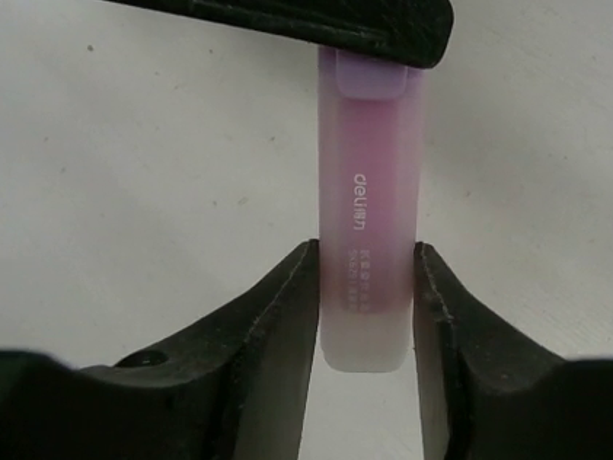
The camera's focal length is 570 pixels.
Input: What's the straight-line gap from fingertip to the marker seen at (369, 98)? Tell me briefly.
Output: I'd put it at 1.7 in.
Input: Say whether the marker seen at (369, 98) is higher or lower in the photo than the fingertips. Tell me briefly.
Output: The marker seen at (369, 98) is higher in the photo.
